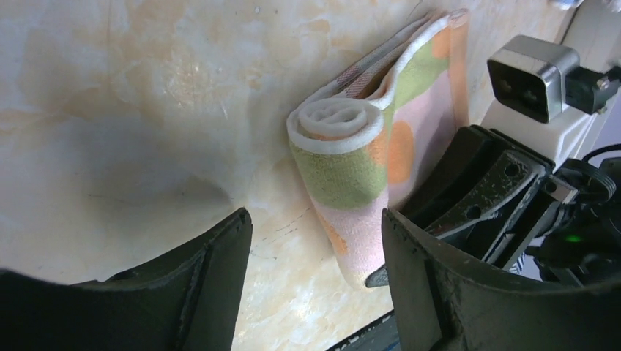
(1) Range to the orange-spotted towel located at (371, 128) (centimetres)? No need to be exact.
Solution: Approximately 14 cm.
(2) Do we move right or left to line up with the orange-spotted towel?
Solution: Hmm, right.
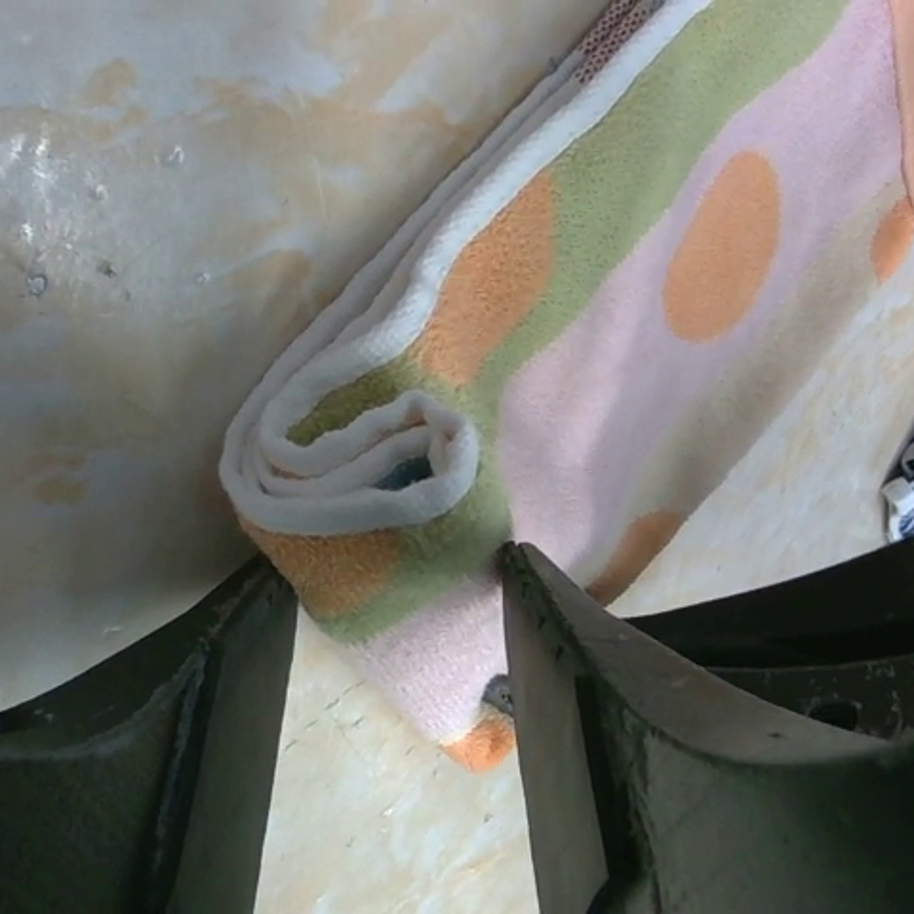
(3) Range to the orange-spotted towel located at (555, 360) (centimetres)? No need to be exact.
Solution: Approximately 16 cm.
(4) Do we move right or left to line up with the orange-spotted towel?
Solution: Hmm, right.
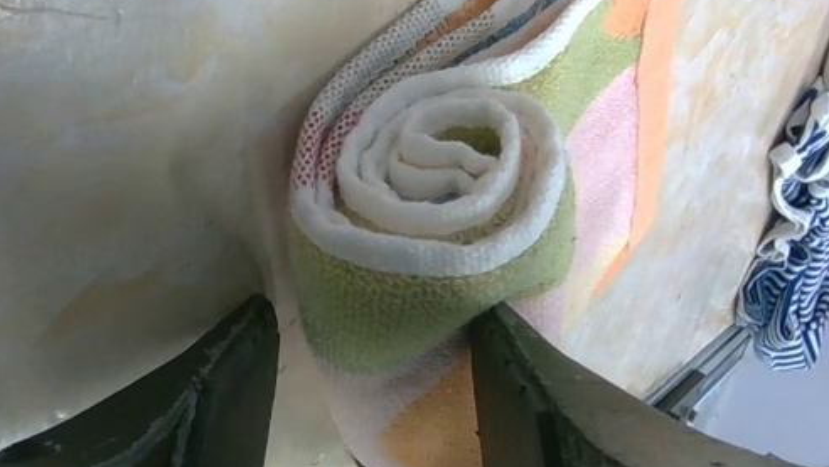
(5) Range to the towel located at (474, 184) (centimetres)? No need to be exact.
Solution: Approximately 13 cm.
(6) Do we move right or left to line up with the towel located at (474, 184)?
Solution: Hmm, right.
